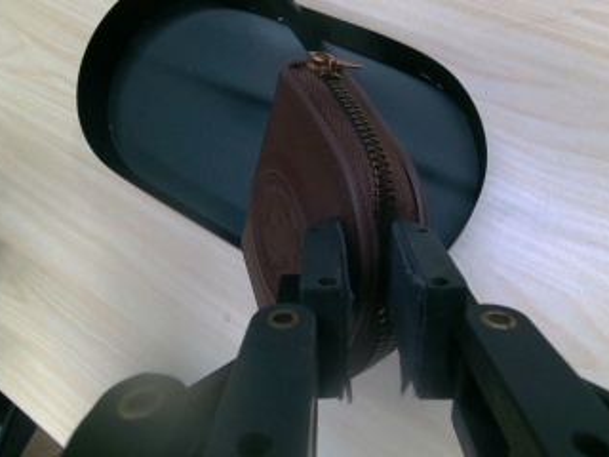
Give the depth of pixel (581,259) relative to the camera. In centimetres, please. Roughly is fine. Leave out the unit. 22
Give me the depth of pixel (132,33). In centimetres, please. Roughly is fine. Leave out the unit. 33
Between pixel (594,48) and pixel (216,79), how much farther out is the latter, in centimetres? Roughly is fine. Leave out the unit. 8
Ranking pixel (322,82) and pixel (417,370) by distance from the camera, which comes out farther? pixel (322,82)
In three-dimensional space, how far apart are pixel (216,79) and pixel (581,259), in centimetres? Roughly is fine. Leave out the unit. 27
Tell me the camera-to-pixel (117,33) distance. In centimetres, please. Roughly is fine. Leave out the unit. 32
